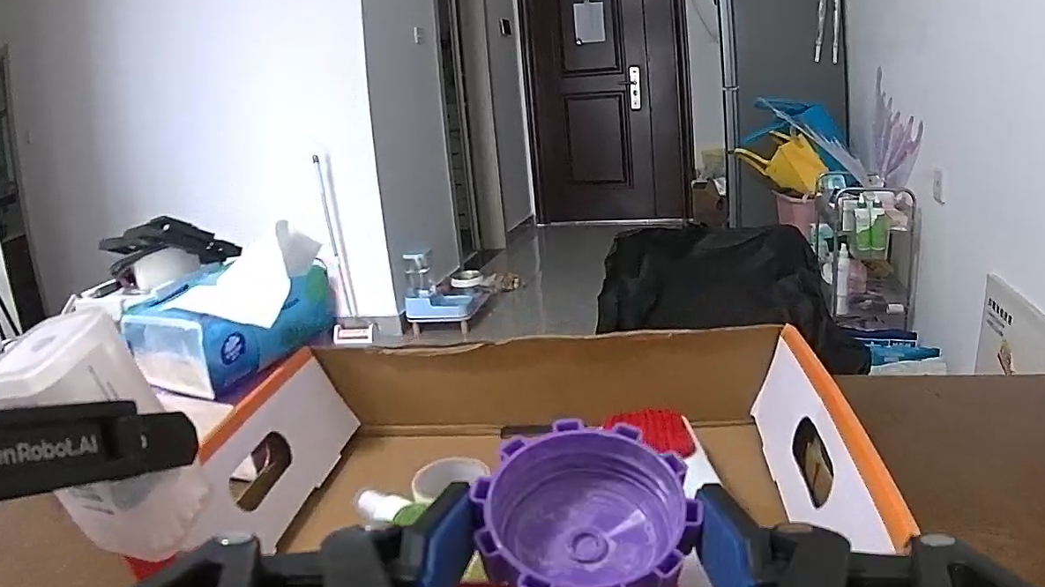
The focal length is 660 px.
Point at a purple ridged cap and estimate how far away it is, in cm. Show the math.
Location: (585, 523)
Endpoints: (484, 564), (684, 482)
Apparent span = √((684 − 484)² + (564 − 482)²) = 216 px
Actual span ≈ 4.6 cm
Distance = focal length × actual span / apparent span = 660 × 4.6 / 216 = 14.1 cm
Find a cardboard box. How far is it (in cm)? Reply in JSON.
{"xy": [549, 377], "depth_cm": 42.6}
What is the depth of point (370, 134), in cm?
252.9
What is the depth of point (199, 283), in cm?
40.8
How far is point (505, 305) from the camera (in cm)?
315.7
